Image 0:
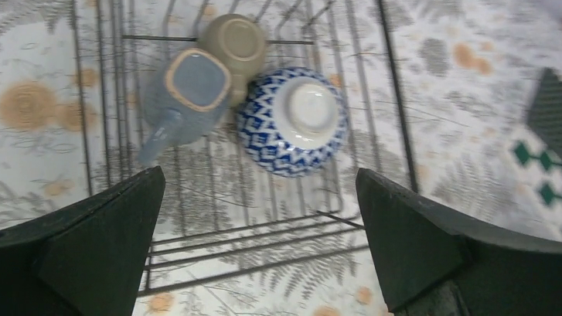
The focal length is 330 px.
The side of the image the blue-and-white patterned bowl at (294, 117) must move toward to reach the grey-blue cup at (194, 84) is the left.
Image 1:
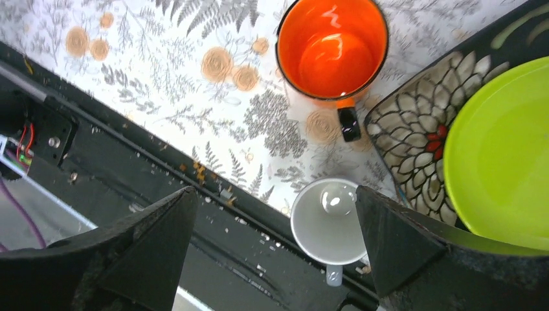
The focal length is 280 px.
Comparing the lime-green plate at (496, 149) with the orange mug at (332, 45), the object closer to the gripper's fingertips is the lime-green plate.
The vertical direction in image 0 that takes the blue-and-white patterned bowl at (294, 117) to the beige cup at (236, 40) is up.
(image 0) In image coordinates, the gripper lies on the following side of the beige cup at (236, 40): right.
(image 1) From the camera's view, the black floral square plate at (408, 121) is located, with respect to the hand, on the right.
